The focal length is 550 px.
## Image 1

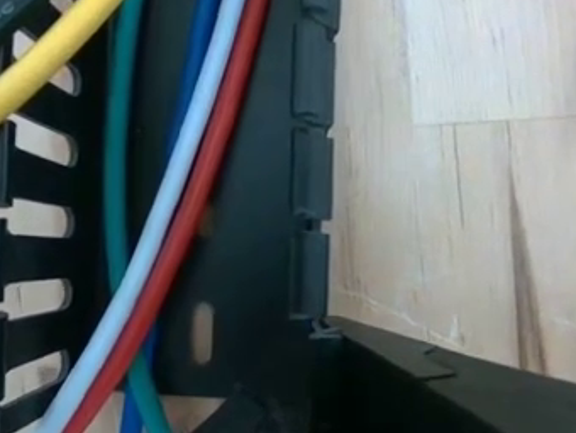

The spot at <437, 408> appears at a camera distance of 0.059 meters.
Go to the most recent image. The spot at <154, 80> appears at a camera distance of 0.123 meters.
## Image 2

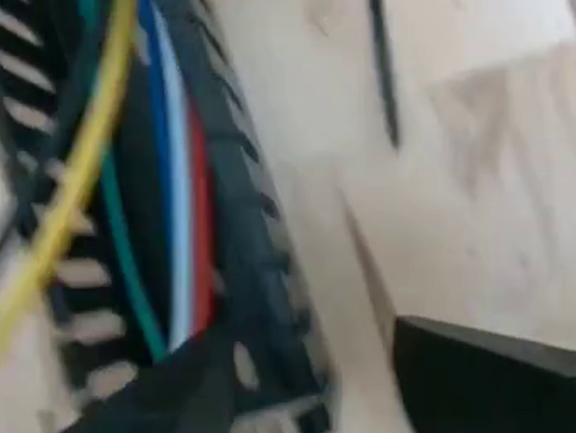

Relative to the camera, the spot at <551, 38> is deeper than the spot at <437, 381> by 0.061 meters.
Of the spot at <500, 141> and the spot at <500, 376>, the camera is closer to the spot at <500, 376>.
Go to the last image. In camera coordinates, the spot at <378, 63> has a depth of 0.156 meters.
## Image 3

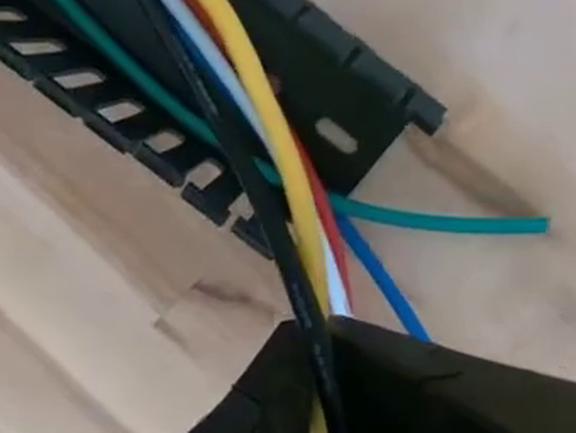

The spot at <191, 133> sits 0.167 meters from the camera.
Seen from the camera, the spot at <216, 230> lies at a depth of 0.180 meters.
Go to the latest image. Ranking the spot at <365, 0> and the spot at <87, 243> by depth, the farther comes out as the spot at <87, 243>.
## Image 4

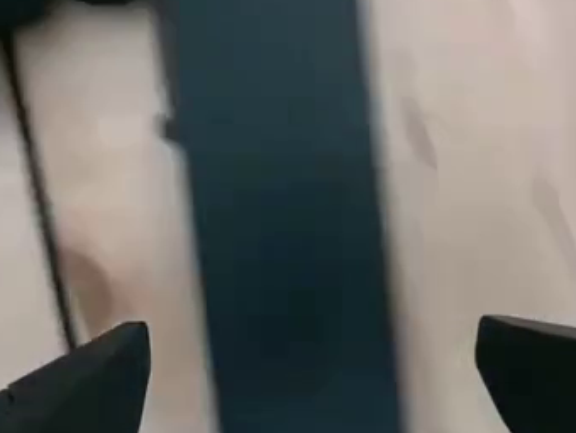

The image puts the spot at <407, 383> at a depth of 0.147 meters.
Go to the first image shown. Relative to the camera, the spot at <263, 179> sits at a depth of 0.117 meters.
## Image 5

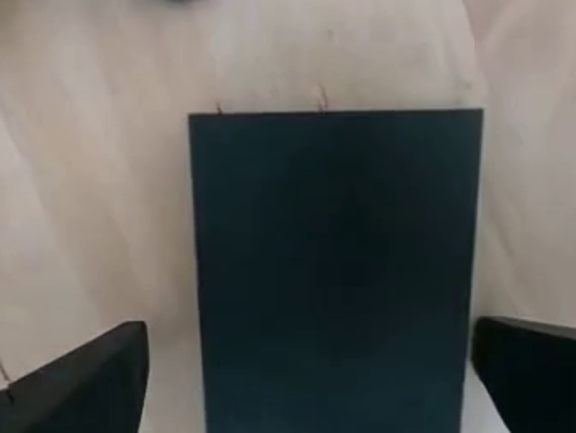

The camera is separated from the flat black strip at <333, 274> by 0.095 meters.
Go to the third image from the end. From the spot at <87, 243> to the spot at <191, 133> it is 0.059 meters.
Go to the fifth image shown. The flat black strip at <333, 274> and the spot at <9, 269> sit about 0.063 meters from each other.
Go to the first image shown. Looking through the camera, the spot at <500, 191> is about 0.114 meters away.
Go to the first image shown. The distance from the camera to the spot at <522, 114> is 0.114 meters.
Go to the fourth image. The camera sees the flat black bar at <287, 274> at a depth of 0.144 meters.
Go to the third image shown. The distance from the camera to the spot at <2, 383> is 0.216 meters.
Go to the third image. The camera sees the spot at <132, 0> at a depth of 0.161 meters.
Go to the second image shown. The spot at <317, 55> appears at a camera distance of 0.159 meters.
